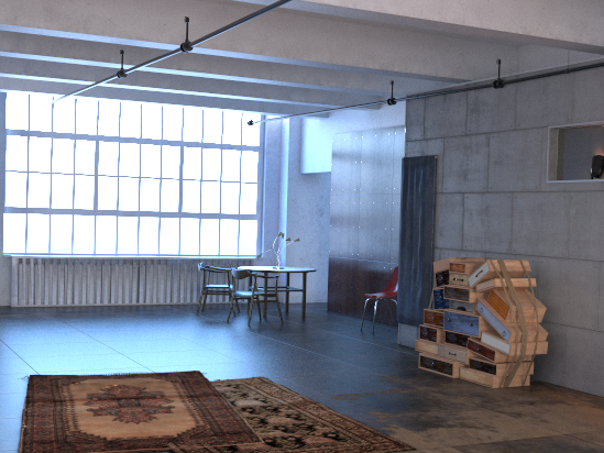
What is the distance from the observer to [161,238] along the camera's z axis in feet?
60.2

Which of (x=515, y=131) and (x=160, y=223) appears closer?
(x=515, y=131)

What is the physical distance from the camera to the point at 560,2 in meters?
9.21

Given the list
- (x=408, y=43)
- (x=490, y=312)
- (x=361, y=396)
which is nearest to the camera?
(x=361, y=396)

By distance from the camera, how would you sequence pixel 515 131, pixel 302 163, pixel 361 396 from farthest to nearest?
pixel 302 163, pixel 515 131, pixel 361 396

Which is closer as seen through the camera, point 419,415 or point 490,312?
point 419,415

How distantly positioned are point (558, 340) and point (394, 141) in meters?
6.13

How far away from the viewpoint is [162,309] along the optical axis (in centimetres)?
1711

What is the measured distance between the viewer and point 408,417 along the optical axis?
8230mm

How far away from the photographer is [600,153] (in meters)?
9.58

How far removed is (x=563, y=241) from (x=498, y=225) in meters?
1.19

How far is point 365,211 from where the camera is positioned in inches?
639

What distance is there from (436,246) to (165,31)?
13.8 ft

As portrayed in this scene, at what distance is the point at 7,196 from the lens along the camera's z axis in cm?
1728

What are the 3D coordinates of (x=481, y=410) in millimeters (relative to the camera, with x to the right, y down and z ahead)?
(1594, 1643, 8534)

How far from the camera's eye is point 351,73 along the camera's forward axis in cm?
1352

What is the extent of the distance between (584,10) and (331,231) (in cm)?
868

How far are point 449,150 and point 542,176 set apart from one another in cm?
194

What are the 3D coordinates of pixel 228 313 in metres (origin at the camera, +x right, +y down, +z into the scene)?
(-1.22, 1.47, 16.58)

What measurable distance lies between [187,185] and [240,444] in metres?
11.8

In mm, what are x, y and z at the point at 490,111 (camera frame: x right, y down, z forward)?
(2185, -1342, 11202)

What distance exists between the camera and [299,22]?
11.2 metres

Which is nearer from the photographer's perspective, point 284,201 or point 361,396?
point 361,396
